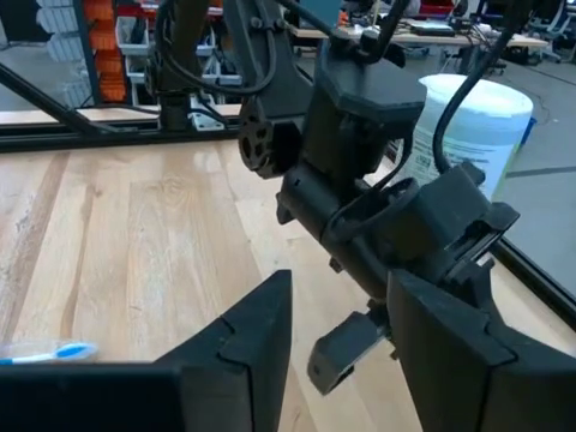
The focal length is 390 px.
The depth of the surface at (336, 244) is 25.6 centimeters.
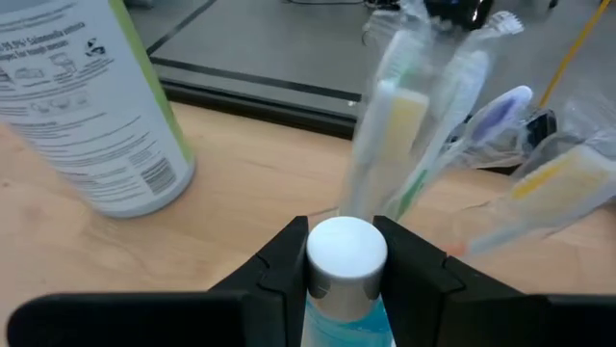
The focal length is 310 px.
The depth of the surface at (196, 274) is 25.4 centimeters.
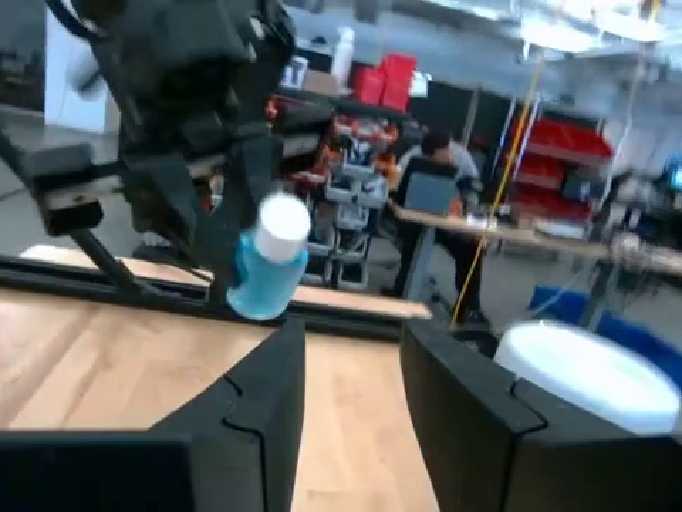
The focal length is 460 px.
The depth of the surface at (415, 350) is 9.4 centimeters.
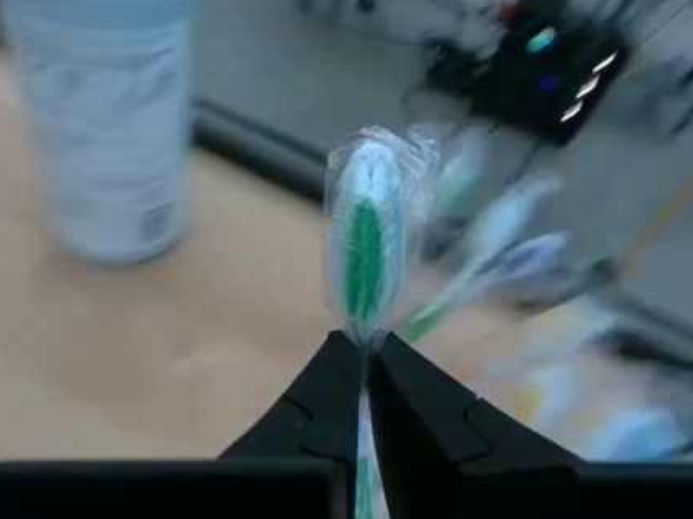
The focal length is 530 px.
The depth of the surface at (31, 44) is 25.3 centimeters.
